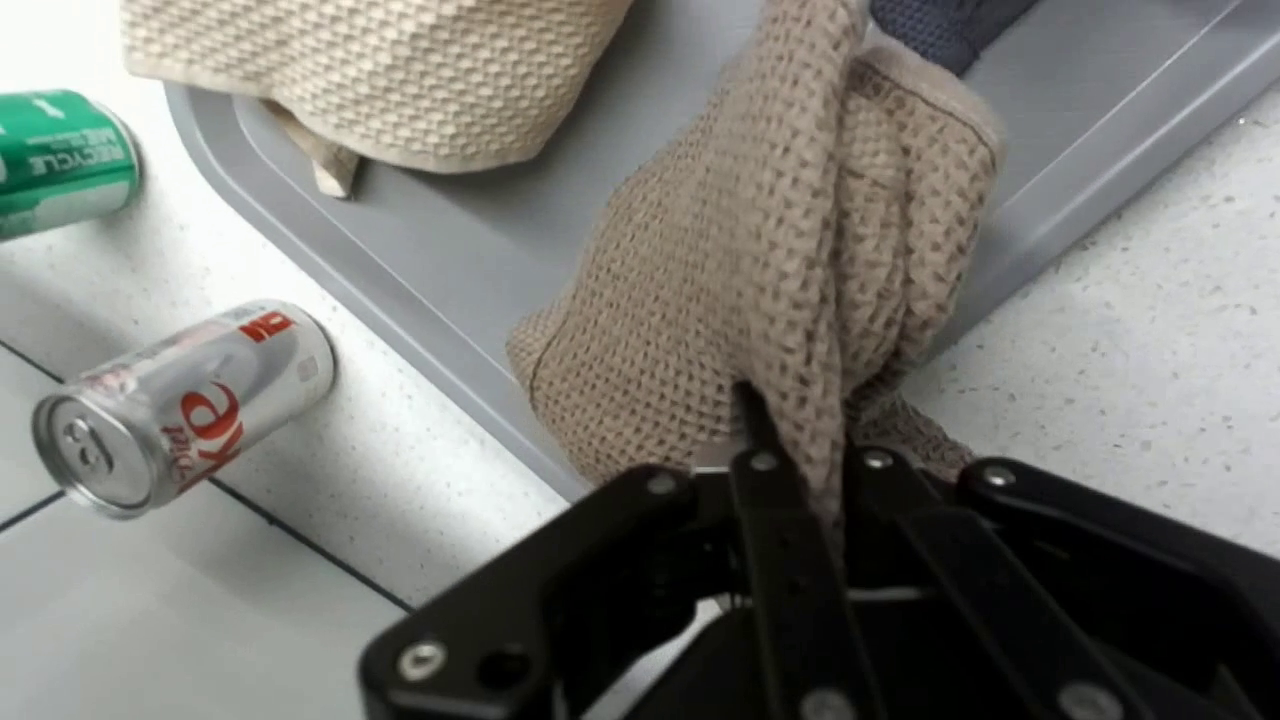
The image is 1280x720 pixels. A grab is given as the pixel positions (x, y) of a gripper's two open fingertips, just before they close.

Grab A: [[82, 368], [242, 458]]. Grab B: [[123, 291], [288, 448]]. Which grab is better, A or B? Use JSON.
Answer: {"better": "A", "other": "slips"}

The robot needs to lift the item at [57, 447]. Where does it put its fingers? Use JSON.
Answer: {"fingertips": [[98, 336], [220, 500]]}

